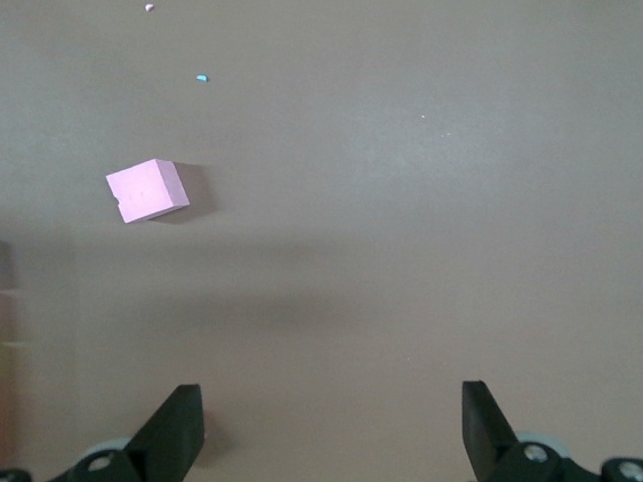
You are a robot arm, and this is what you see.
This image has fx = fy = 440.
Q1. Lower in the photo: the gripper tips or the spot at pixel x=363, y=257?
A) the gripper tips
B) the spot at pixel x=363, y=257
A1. A) the gripper tips

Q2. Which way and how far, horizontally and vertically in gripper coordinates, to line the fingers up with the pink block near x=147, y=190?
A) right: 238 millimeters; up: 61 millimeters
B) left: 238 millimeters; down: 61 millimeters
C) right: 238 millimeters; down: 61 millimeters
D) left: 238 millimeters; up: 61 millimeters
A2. D) left: 238 millimeters; up: 61 millimeters

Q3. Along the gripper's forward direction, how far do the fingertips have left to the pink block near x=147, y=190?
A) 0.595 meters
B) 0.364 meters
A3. B) 0.364 meters

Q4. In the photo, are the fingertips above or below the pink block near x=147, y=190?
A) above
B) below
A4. B) below

